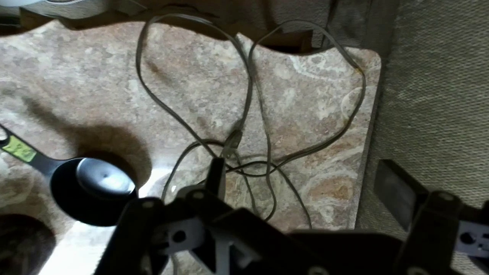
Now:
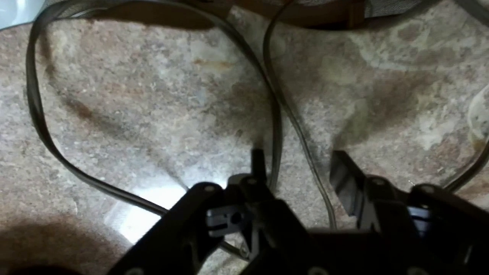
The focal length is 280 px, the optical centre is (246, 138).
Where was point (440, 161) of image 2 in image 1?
[326, 127]
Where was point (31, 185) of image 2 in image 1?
[115, 103]
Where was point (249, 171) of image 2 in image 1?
[231, 116]
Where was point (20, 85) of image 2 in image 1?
[127, 49]
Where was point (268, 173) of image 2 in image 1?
[240, 118]
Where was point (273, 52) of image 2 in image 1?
[253, 57]
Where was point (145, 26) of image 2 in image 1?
[196, 33]
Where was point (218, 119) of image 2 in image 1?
[221, 85]
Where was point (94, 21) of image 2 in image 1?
[172, 26]
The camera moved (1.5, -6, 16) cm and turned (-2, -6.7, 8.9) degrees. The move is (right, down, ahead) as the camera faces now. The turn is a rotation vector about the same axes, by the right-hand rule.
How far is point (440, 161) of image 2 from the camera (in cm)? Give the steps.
Match in image 1: (326, 127)
Lens distortion: small
Corrected for the turn = (326, 127) rotated by (2, 6.7, -8.9) degrees = (359, 101)
Disparity in x = 359 - 440 = -81 px
Pixels from centre = 359 - 246 = 113 px
Depth = (focal length * move right - pixels from centre * move ahead) / disparity = (280 * 1.5 - 113 * 16) / (-81) = (420 - 1808) / (-81) = -1388 / (-81) = 17.1 cm
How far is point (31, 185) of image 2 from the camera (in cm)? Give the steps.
Match in image 1: (115, 103)
Lens distortion: small
Corrected for the turn = (115, 103) rotated by (2, 6.7, -8.9) degrees = (148, 112)
Disparity in x = 148 - 31 = 117 px
Pixels from centre = 148 - 246 = -98 px
Depth = (focal length * move right - pixels from centre * move ahead) / disparity = (280 * 1.5 - (-98) * 16) / 117 = (420 - (-1568)) / 117 = 1988 / 117 = 17.0 cm
